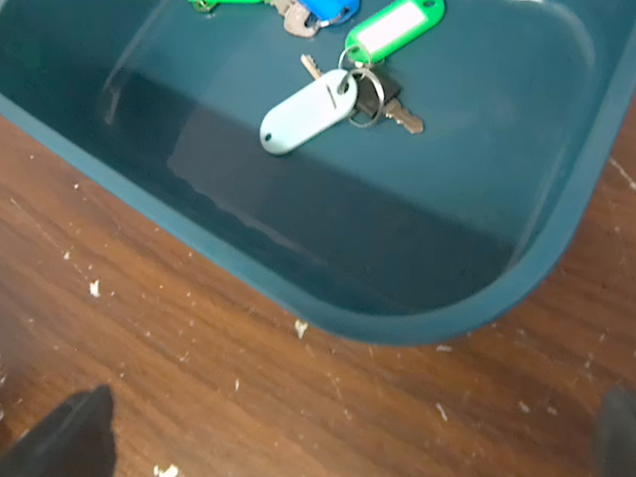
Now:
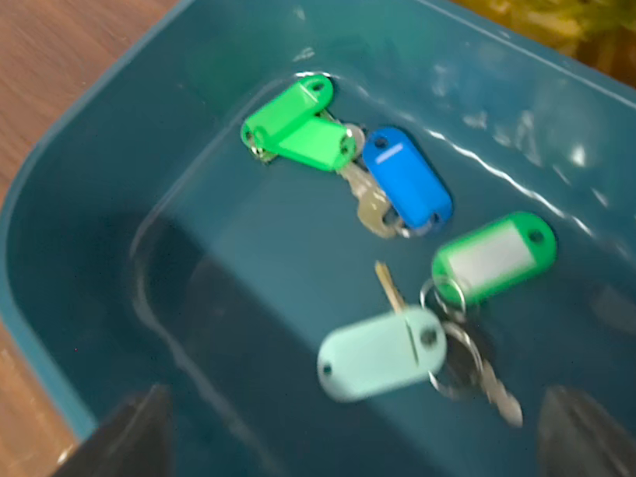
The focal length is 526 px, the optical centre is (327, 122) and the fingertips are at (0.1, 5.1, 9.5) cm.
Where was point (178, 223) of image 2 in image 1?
[139, 71]
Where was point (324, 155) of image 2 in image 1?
out of view
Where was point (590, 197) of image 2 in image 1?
out of view
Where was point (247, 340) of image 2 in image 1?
[204, 136]
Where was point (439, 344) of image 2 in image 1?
[351, 89]
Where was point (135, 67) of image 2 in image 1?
out of view
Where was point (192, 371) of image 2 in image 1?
[162, 167]
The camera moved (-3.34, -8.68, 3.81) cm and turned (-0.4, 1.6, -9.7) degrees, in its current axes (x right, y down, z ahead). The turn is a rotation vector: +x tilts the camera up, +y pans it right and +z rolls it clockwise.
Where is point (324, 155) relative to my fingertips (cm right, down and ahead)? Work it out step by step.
In image 1: out of view, so can't triangulate
Depth ≈ 23.1 cm
Right of the camera ≈ -0.1 cm
Down from the camera ≈ 1.3 cm
Offset = (right, down, depth) - fingertips = (-0.1, 1.3, 23.1) - (0.1, 5.1, 9.5) = (-0.2, -3.8, 13.6) cm
Is that point where the fingertips would close? no
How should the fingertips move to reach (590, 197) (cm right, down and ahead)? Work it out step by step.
In image 1: out of view, so can't triangulate
Depth ≈ 19.4 cm
Right of the camera ≈ 9.7 cm
Down from the camera ≈ 2.6 cm
Offset = (right, down, depth) - fingertips = (9.7, 2.6, 19.4) - (0.1, 5.1, 9.5) = (9.6, -2.5, 9.9) cm
Is that point where the fingertips would close? no
